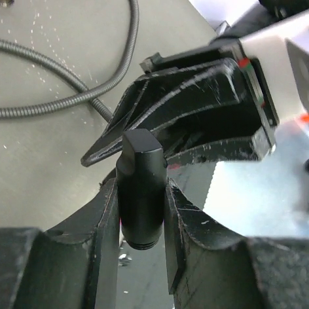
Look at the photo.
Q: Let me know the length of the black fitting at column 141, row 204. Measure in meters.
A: I'd guess 0.064 metres.
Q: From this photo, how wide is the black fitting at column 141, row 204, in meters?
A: Around 0.022 metres, I'd say.
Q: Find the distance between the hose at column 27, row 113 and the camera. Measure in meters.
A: 0.321 metres.
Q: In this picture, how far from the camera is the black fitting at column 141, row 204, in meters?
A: I'd estimate 0.122 metres.
